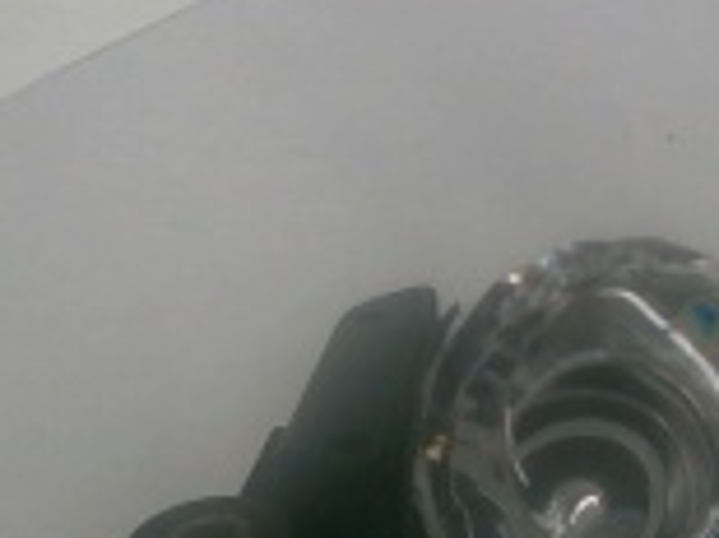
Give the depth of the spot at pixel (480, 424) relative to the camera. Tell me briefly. The spot at pixel (480, 424) sits about 0.087 m away.
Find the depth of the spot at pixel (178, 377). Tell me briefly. Depth: 0.179 m.
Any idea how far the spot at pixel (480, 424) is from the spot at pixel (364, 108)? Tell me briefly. It comes to 0.122 m.
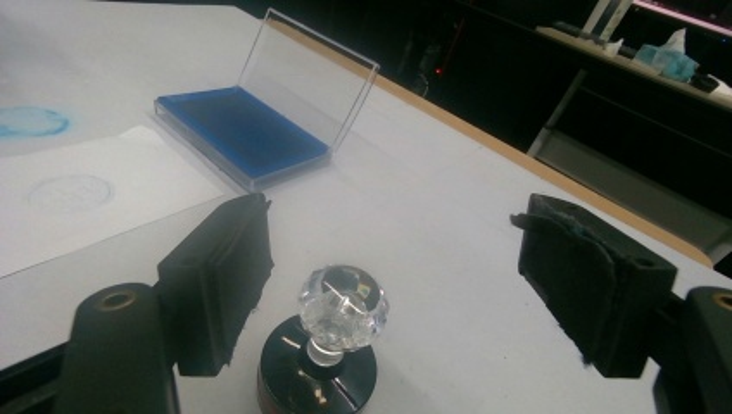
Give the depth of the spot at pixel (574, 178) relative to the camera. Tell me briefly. The spot at pixel (574, 178) sits about 1.630 m away.
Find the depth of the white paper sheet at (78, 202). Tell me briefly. Depth: 0.229 m.
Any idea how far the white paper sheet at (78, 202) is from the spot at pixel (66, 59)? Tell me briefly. It comes to 0.223 m.
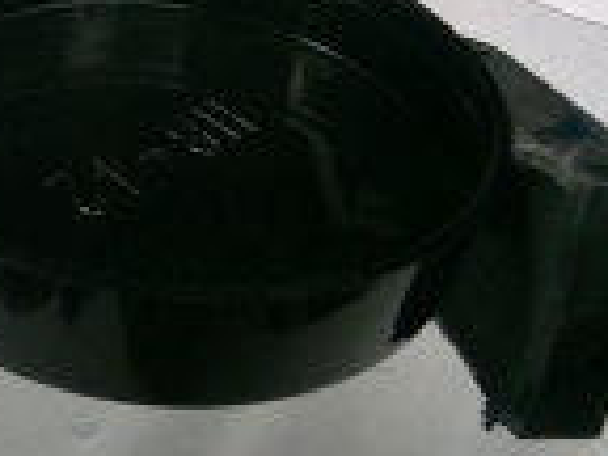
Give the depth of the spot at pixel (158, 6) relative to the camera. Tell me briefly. The spot at pixel (158, 6) sits about 0.110 m away.
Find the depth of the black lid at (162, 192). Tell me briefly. Depth: 0.096 m.
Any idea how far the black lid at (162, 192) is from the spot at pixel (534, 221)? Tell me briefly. It comes to 0.036 m.
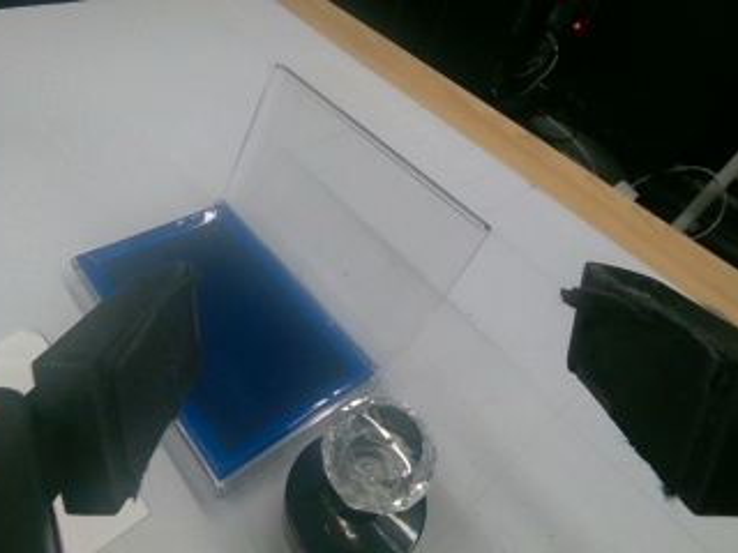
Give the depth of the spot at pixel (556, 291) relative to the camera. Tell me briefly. The spot at pixel (556, 291) sits about 0.315 m away.
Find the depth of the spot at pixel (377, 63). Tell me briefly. Depth: 0.504 m.
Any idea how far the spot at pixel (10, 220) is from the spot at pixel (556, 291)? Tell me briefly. It comes to 0.318 m.
